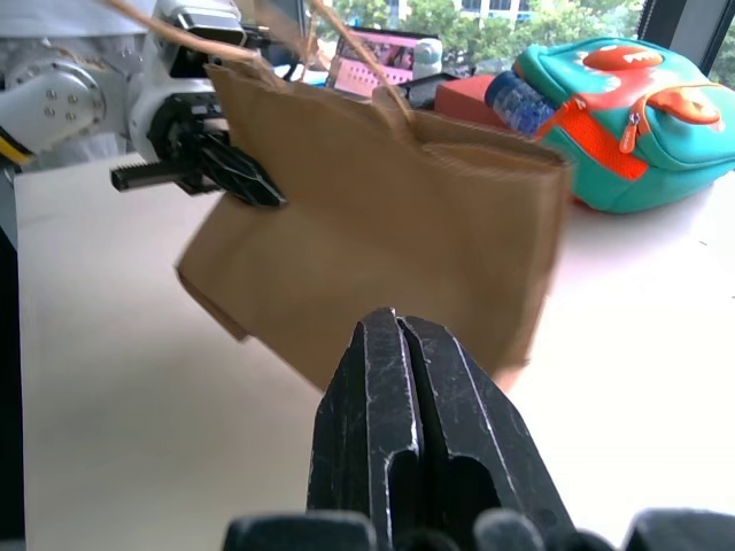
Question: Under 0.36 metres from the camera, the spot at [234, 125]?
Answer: yes

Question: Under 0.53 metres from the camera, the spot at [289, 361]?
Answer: yes

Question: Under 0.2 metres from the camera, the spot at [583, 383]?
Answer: no

